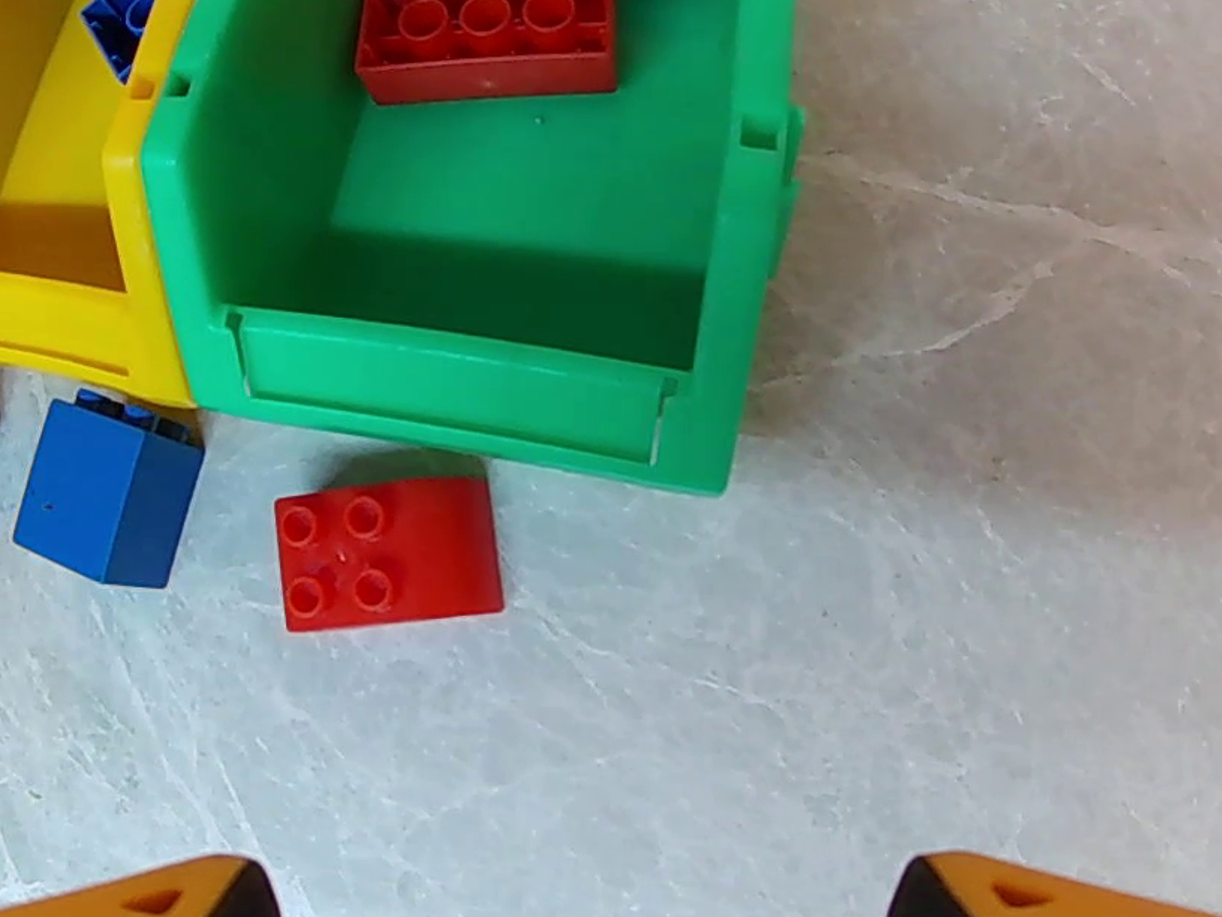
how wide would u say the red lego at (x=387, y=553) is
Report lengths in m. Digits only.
0.031
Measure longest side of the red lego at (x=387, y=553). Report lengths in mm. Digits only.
49
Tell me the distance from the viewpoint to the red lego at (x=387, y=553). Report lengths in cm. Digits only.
22.0
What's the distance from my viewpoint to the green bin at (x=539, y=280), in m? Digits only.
0.244
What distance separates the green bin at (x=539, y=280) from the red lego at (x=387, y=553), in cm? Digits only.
7.5
